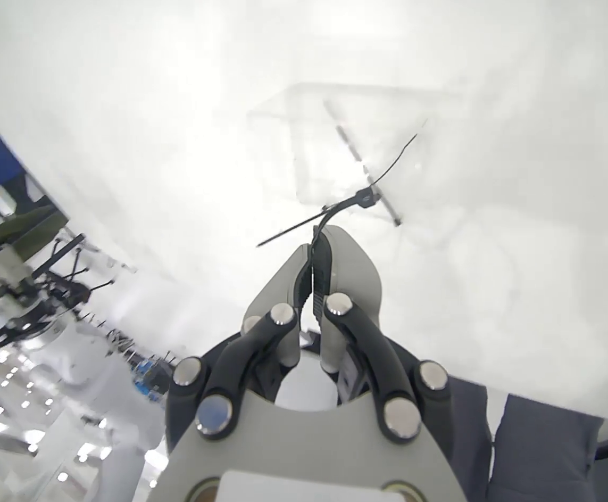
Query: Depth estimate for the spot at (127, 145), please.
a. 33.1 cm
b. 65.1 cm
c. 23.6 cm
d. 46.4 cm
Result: c. 23.6 cm
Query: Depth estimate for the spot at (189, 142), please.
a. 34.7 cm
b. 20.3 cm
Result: b. 20.3 cm
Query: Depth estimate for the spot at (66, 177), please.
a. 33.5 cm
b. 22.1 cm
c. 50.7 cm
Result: a. 33.5 cm
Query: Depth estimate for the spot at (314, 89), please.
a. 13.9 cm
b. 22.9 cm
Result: a. 13.9 cm
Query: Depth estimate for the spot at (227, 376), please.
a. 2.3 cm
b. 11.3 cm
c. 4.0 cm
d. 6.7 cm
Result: d. 6.7 cm
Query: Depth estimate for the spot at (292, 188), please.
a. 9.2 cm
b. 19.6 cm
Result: b. 19.6 cm
